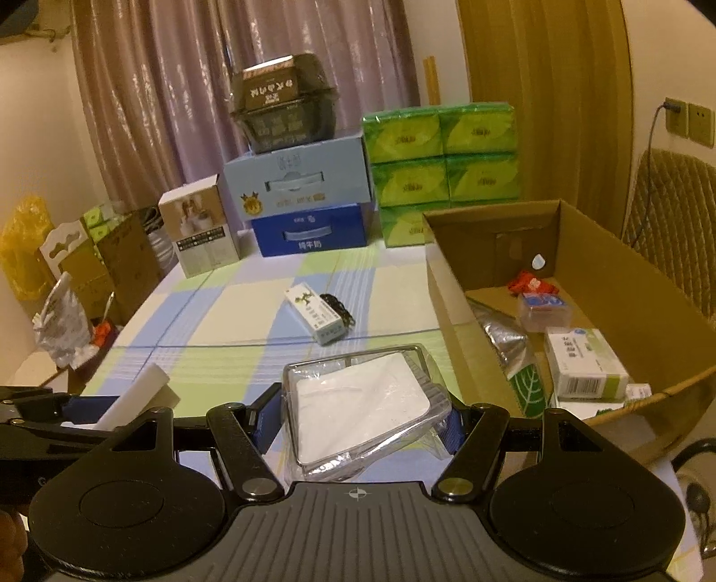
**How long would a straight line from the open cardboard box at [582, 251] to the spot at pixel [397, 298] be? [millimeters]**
I'd say 278 mm.

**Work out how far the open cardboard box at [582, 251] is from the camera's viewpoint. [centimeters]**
I'd say 37 cm.

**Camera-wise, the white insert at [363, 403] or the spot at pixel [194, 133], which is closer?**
Going with the white insert at [363, 403].

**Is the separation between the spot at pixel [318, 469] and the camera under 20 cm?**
yes

